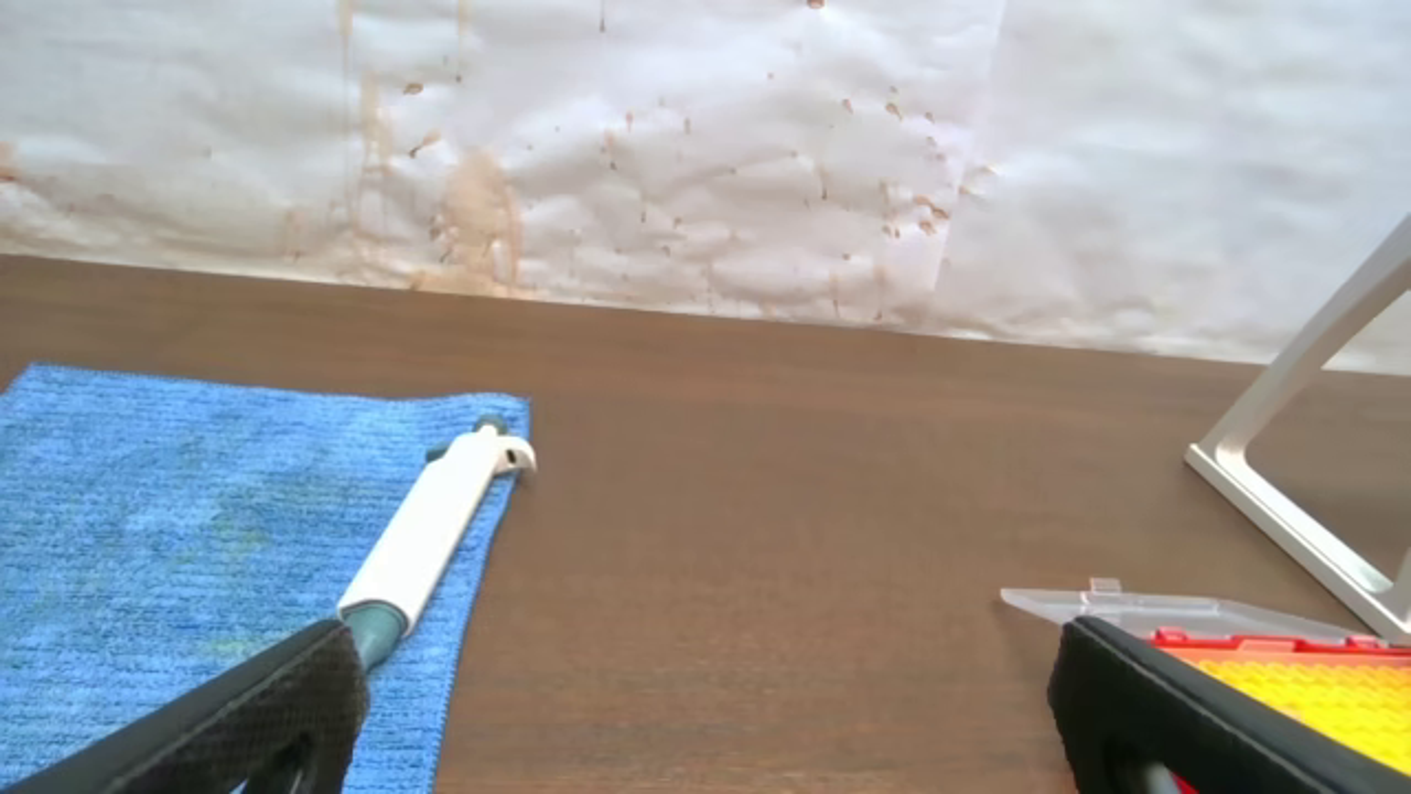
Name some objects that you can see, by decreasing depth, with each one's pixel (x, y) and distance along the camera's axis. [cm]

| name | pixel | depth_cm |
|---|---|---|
| white metal stand | [1253, 404] | 45.9 |
| clear plastic lid | [1202, 618] | 36.3 |
| blue cloth | [157, 537] | 32.0 |
| red and yellow box | [1356, 693] | 26.8 |

